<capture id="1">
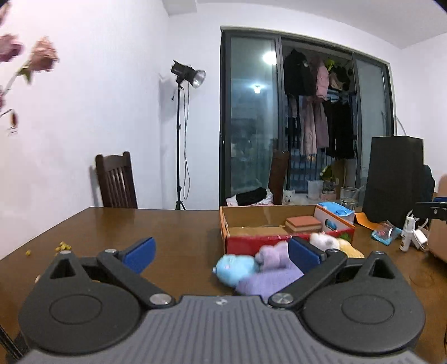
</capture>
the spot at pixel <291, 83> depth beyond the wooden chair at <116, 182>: 4.8 ft
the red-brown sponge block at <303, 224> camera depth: 1.9 ft
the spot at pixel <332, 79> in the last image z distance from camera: 8.1 ft
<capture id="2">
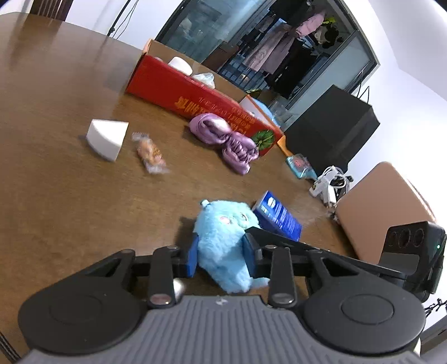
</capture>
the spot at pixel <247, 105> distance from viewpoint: 1.8 ft
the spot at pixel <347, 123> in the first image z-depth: 9.7 ft
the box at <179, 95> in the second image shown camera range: 1.0 ft
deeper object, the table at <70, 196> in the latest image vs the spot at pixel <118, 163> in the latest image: the spot at pixel <118, 163> in the latest image
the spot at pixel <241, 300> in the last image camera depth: 0.2 ft
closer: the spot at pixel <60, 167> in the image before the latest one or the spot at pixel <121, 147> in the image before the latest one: the spot at pixel <60, 167> in the image before the latest one
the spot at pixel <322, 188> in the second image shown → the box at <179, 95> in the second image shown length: 1.4 ft
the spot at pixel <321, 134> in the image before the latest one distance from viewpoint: 9.8 ft
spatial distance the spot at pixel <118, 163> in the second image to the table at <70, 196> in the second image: 0.2 ft
